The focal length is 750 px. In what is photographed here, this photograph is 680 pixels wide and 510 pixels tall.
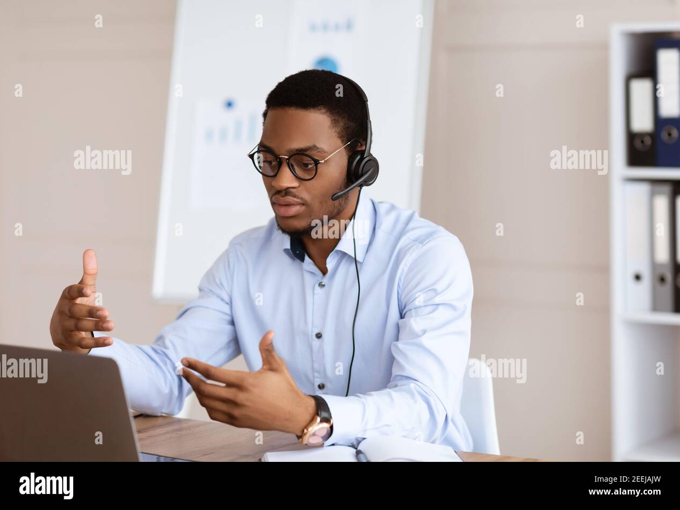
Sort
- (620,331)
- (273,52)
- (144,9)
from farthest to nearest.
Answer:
(144,9) > (273,52) > (620,331)

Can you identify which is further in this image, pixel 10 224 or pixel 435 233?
pixel 10 224

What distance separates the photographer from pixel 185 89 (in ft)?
8.68

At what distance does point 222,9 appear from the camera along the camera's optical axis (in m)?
2.63

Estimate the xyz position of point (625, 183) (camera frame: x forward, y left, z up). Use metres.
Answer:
(2.14, -0.82, 0.21)

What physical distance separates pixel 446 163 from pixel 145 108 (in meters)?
1.31

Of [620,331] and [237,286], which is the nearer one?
[237,286]

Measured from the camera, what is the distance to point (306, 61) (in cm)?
253

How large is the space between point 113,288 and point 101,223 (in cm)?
29

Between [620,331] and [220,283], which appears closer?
[220,283]

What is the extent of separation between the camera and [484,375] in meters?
1.44

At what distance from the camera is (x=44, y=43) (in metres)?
3.29

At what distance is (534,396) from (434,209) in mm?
741

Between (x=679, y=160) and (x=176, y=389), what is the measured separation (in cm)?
150

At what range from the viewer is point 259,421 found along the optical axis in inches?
39.6

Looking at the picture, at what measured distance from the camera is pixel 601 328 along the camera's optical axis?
8.16ft

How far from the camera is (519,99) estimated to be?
258 cm

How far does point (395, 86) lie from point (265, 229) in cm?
89

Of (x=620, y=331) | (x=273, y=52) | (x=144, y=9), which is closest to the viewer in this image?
(x=620, y=331)

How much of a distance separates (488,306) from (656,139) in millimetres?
813

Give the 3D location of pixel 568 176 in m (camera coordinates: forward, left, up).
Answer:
(2.52, -0.77, 0.27)

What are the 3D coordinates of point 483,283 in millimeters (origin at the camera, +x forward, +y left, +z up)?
(2631, -505, -99)

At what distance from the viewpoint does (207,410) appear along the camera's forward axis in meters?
1.01
